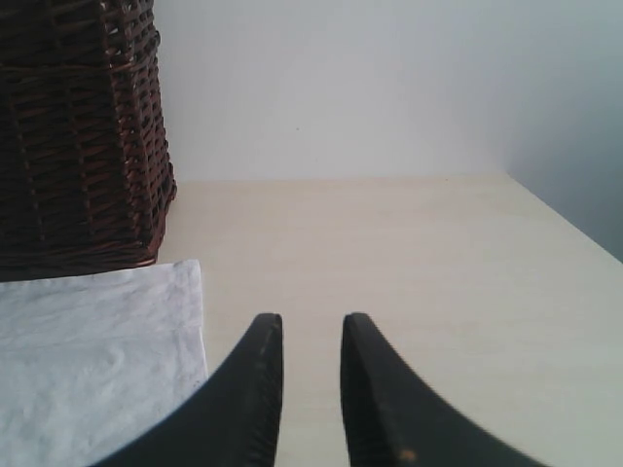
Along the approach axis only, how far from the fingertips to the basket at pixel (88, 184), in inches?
~12.2 in
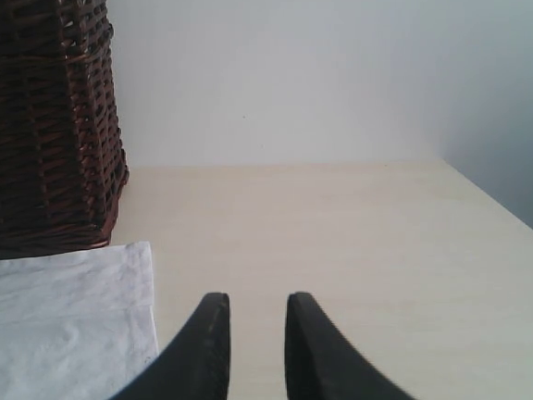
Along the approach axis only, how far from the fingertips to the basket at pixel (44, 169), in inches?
~12.2 in
